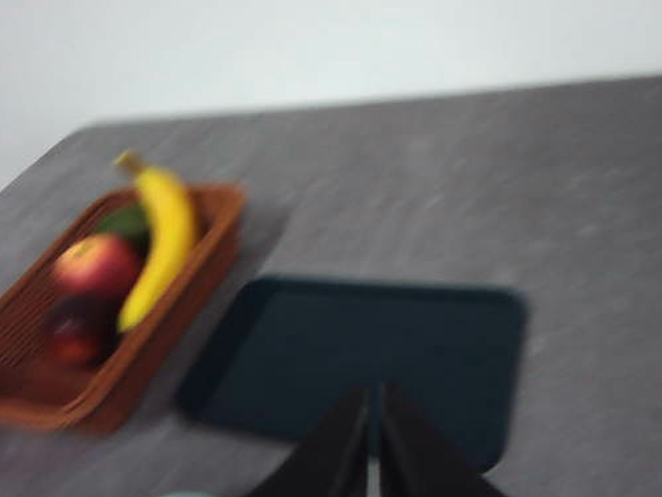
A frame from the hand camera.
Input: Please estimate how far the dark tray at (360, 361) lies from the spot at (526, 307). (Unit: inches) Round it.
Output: 5 inches.
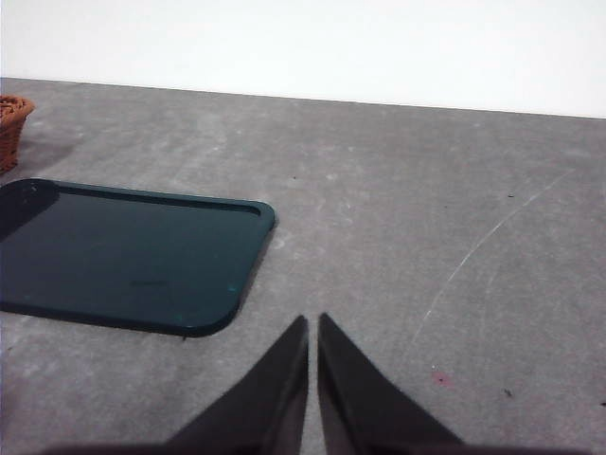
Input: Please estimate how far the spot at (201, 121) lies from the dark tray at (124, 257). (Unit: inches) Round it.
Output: 13 inches.
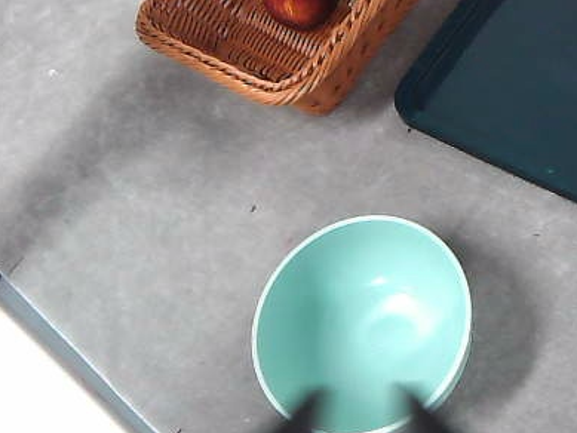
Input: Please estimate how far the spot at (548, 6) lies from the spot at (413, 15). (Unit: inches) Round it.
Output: 4 inches.
